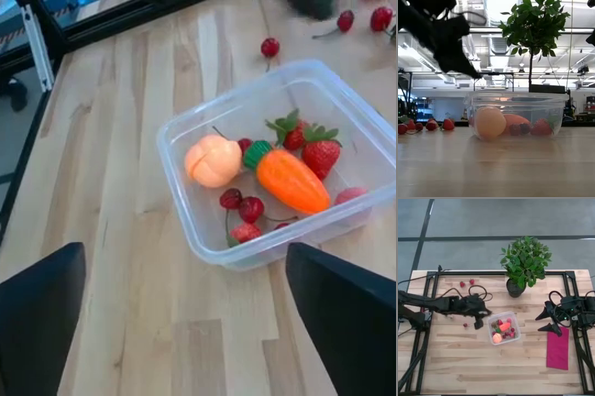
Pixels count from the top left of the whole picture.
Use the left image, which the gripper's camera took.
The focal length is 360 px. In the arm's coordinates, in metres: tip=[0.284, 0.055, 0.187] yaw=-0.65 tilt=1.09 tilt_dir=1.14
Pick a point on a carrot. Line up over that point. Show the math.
Carrot: pixel (292, 181)
Spot straight below the gripper: (286, 387)
Offset right in the image ~ 0.041 m
Offset up in the image ~ 0.147 m
Image right, in the arm's axes = (cos(yaw), sin(yaw)) = (cos(-0.65), sin(-0.65)) = (0.796, -0.605)
Image up, in the arm's axes = (-sin(yaw), cos(yaw)) = (0.605, 0.796)
Move = offset right * image right + offset up * image up = 0.041 * (0.796, -0.605) + 0.147 * (0.605, 0.796) = (0.122, 0.092) m
Goal = tip + move = (0.284, 0.055) + (0.122, 0.092) = (0.406, 0.147) m
Distance to move = sqrt(0.122**2 + 0.092**2) = 0.153 m
Lined up to begin with (within 0.02 m)? 0.153 >= 0.02, so no
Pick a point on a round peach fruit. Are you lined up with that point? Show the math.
Round peach fruit: pixel (212, 162)
Spot straight below the gripper: (286, 387)
Offset right in the image ~ -0.022 m
Offset up in the image ~ 0.184 m
Image right, in the arm's axes = (cos(yaw), sin(yaw)) = (cos(-0.65), sin(-0.65)) = (0.796, -0.605)
Image up, in the arm's axes = (-sin(yaw), cos(yaw)) = (0.605, 0.796)
Move = offset right * image right + offset up * image up = -0.022 * (0.796, -0.605) + 0.184 * (0.605, 0.796) = (0.094, 0.160) m
Goal = tip + move = (0.284, 0.055) + (0.094, 0.160) = (0.378, 0.215) m
Distance to move = sqrt(0.094**2 + 0.160**2) = 0.186 m
Lined up (within 0.02 m)? 0.186 >= 0.02, so no
